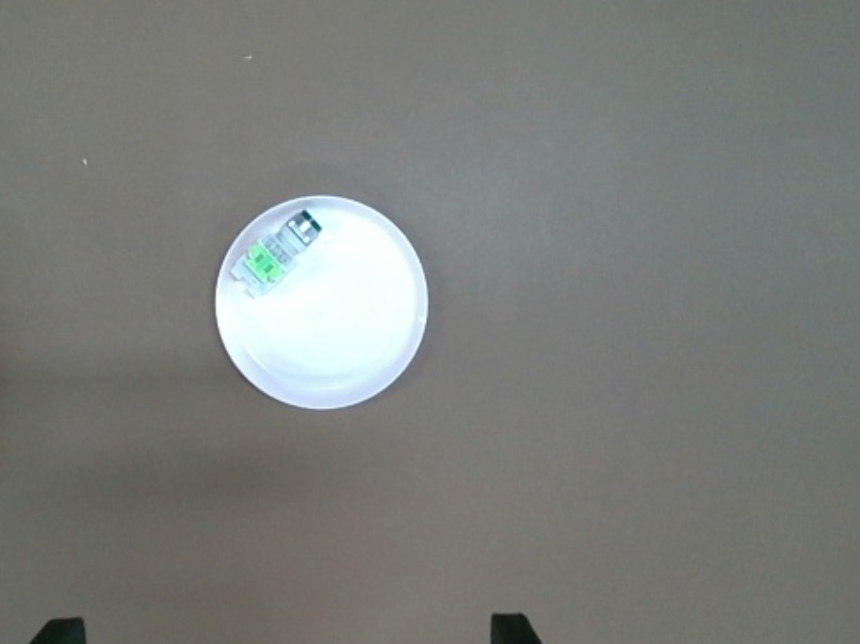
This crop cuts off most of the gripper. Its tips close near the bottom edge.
I need to line up with the green-and-white component at x=269, y=260. How far sideways? 40 mm left
How far forward, along the gripper's axis, is the green-and-white component at x=269, y=260 from the tips of the jaws? 428 mm
